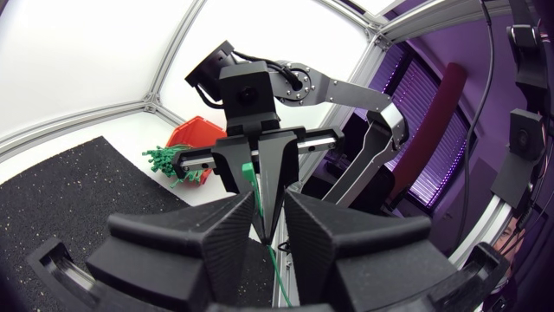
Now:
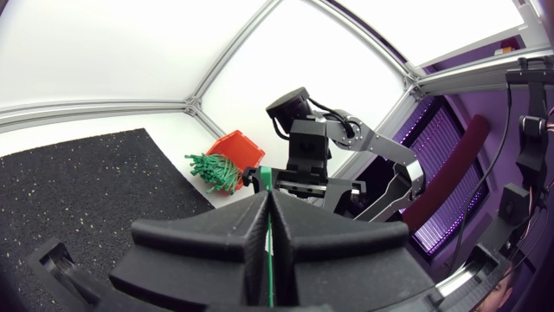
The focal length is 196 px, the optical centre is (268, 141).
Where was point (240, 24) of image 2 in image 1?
[183, 9]
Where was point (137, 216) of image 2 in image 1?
[102, 226]
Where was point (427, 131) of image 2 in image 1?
[402, 85]
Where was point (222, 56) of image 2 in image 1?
[170, 46]
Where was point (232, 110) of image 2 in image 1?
[191, 97]
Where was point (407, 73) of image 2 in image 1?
[367, 23]
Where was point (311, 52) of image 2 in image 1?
[260, 20]
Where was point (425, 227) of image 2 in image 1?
[419, 181]
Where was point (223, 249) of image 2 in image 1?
on the gripper
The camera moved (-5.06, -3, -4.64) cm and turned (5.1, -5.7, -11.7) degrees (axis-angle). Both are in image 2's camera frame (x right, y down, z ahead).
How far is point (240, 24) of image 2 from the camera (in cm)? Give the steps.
In image 1: (183, 9)
Lens distortion: too large to triangulate
Depth: about 73.8 cm
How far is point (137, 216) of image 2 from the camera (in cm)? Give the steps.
In image 1: (102, 226)
Lens distortion: too large to triangulate
Depth: about 30.2 cm
